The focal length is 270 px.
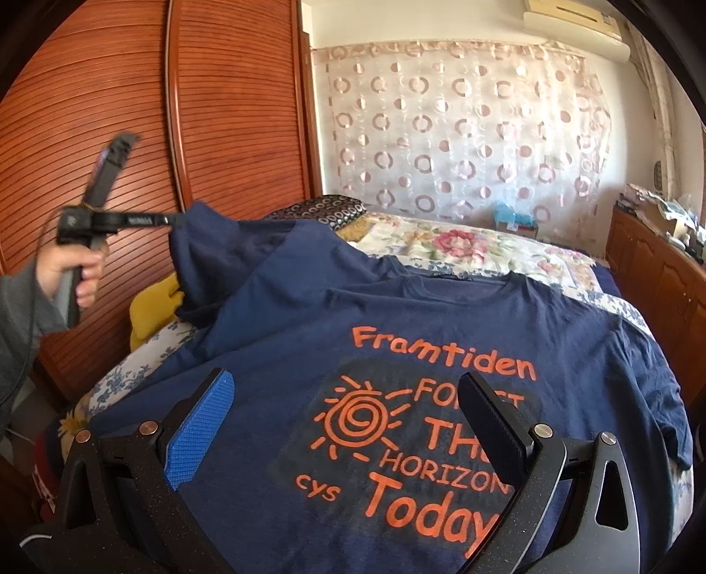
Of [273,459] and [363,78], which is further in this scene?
[363,78]

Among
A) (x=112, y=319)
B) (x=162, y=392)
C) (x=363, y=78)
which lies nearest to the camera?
(x=162, y=392)

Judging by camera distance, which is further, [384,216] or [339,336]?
[384,216]

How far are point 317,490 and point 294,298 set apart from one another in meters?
0.21

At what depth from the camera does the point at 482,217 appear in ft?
5.91

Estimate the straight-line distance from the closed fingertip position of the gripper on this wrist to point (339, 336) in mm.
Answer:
147

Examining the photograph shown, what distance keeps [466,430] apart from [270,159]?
1.16 meters

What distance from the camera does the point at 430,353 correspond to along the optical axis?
0.808 ft

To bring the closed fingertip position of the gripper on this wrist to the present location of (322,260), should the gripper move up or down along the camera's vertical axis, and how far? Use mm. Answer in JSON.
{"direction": "up", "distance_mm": 80}

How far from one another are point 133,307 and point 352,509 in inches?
23.67

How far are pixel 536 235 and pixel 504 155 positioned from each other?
60.5 centimetres

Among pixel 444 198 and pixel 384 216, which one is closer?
pixel 384 216

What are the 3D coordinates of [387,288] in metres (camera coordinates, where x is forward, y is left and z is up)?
(0.337, -0.052, 0.006)

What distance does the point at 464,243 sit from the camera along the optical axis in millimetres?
1133

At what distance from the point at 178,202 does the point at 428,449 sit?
0.92m

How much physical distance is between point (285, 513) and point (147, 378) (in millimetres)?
201

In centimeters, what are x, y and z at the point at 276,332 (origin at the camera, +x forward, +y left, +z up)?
(28.2, 7.3, -4.2)

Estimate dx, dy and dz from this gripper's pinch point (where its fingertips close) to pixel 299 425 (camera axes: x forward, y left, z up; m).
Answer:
(0.061, 0.037, -0.066)

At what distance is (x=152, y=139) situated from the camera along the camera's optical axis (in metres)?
0.57

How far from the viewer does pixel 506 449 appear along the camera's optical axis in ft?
0.20

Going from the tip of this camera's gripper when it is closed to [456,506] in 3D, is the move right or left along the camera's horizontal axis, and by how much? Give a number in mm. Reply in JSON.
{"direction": "right", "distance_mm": 69}

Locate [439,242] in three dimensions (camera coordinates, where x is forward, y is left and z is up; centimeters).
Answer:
(116.6, -42.4, 23.0)

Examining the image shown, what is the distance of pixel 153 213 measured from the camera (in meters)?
0.23

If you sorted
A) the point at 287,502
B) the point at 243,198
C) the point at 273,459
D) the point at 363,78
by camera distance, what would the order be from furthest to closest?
1. the point at 363,78
2. the point at 243,198
3. the point at 273,459
4. the point at 287,502

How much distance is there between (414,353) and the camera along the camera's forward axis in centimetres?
24.9

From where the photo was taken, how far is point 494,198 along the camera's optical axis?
5.548 feet

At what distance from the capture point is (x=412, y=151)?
179.3 cm
